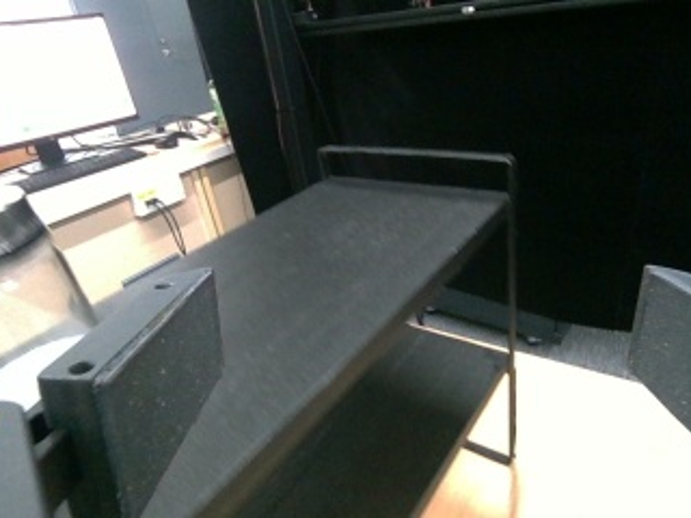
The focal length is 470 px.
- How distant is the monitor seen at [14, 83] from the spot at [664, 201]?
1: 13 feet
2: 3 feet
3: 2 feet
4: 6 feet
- 4: 6 feet
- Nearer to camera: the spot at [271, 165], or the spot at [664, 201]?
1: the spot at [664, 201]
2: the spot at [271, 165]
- 1: the spot at [664, 201]
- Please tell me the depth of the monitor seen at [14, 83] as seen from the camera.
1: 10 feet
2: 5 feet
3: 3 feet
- 2: 5 feet
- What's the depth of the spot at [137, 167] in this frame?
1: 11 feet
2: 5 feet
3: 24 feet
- 2: 5 feet
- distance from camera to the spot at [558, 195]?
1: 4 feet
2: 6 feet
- 1: 4 feet
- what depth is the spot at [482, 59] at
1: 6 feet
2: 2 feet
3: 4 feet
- 3: 4 feet
